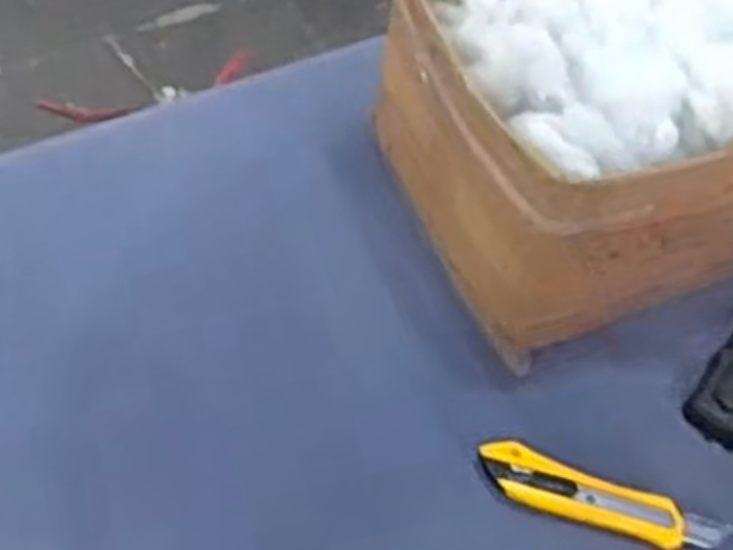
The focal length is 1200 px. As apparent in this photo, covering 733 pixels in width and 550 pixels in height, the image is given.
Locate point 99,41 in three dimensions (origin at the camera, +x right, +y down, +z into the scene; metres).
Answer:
(-0.463, -0.402, 2.072)

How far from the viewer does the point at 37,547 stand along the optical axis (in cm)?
74.5

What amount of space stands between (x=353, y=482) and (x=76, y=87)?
140.9 centimetres

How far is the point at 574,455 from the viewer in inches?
33.34

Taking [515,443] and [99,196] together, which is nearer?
[515,443]

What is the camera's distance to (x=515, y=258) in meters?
0.81

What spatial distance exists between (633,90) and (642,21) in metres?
0.05

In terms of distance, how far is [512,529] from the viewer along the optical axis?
80.3 centimetres

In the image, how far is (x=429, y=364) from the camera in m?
0.86

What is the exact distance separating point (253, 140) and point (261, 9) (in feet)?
3.91

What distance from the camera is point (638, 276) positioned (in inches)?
32.87

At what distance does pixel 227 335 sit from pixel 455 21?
0.27 m

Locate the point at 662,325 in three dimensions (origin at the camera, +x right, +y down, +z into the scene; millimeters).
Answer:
(210, 36, 872)

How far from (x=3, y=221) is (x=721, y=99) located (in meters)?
0.53

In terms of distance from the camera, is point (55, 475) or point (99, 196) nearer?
point (55, 475)

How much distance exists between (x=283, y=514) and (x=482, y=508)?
0.13m

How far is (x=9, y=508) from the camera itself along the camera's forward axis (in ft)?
2.52

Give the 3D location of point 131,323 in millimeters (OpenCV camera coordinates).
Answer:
(-169, 35, 856)

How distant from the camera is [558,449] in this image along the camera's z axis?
33.33 inches

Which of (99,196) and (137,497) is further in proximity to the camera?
(99,196)

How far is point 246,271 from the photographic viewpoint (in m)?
0.88
